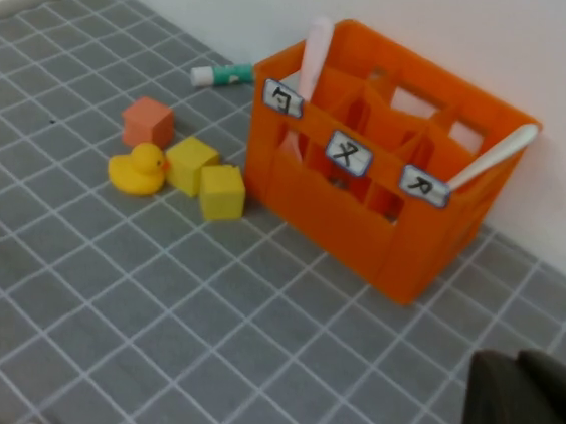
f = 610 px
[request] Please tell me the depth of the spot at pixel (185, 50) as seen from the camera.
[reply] 69.9 cm
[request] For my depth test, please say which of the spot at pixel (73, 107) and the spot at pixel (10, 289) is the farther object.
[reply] the spot at pixel (73, 107)
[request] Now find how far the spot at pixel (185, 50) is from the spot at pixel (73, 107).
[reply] 15.5 cm
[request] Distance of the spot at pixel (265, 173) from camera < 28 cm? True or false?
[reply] false
